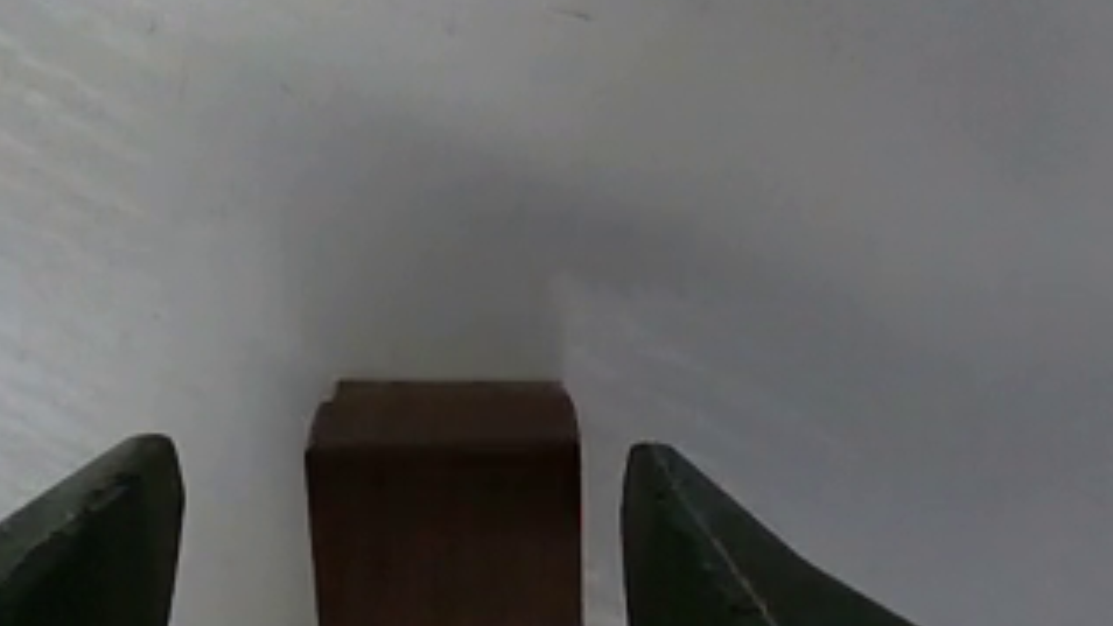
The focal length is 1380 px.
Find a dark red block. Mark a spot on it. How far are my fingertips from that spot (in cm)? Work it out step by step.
Where the fingertips would meet: at (393, 474), depth ~ 14.9 cm
Dark red block: at (442, 484), depth ~ 14.8 cm
Ahead = object depth - fingertip depth = 14.8 - 14.9 = -0.1 cm
Right of the fingertips ~ 0.5 cm
Down from the fingertips ~ 0.1 cm
Distance = sqrt(ahead**2 + right**2 + down**2) = sqrt((-0.1)**2 + 0.5**2 + 0.1**2) = 0.5 cm
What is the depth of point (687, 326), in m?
0.17
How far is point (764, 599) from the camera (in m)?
0.10
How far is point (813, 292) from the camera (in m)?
0.17
